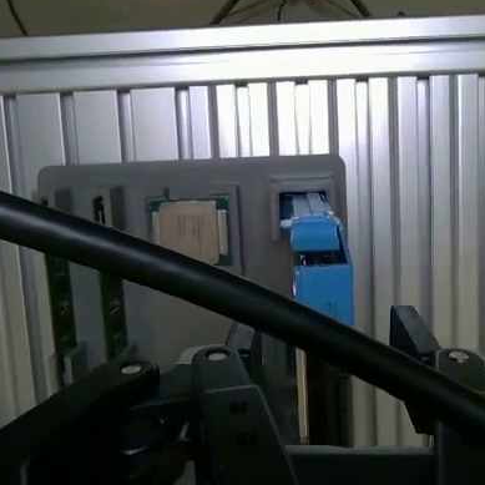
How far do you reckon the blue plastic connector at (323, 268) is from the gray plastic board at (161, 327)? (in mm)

206

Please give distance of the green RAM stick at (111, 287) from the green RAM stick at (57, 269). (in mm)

38

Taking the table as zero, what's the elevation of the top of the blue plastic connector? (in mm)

167

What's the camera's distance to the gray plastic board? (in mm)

338

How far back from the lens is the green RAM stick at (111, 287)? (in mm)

320

